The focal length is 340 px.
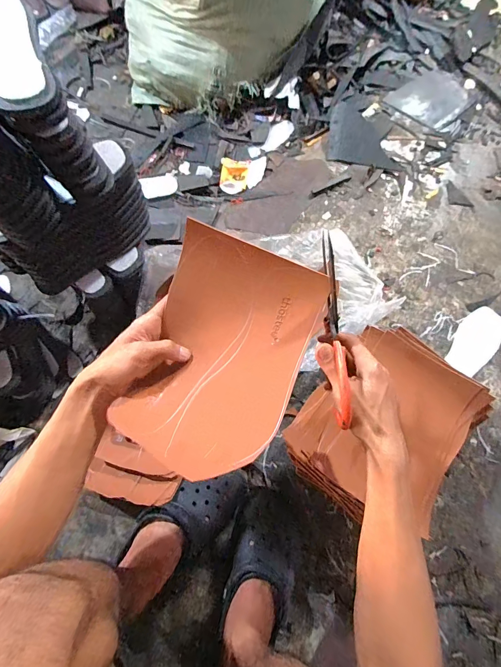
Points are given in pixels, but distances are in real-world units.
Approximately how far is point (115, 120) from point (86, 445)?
89.9 cm

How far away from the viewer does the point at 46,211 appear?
44.3 centimetres

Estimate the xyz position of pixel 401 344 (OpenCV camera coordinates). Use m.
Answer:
(0.243, 0.018, 0.544)

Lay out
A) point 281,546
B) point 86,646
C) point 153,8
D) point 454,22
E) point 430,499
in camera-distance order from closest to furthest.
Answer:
point 86,646
point 430,499
point 281,546
point 153,8
point 454,22

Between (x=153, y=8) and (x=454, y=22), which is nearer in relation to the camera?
(x=153, y=8)

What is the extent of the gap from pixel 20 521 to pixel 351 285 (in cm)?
63.4

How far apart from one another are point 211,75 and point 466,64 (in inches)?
26.64

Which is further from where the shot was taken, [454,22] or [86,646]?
[454,22]

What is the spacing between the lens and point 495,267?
74.0 cm

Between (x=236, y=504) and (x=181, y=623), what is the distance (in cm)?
19.5

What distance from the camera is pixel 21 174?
390 millimetres

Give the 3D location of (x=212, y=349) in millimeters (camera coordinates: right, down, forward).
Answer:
(-44, 19, 393)

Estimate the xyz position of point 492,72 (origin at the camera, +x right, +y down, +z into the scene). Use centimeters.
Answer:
(63.9, -69.2, 89.3)

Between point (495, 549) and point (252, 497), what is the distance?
16.68 inches

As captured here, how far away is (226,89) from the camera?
0.863m

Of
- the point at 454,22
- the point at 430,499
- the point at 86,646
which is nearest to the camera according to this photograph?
the point at 86,646

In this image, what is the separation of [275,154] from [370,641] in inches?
37.31

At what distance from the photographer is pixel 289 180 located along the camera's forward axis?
2.694 ft

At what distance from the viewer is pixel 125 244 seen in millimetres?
618

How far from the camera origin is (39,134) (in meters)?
0.381

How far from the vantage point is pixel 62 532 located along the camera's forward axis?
591mm

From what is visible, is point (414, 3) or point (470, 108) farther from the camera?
point (414, 3)

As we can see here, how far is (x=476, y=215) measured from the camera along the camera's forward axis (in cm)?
77.1
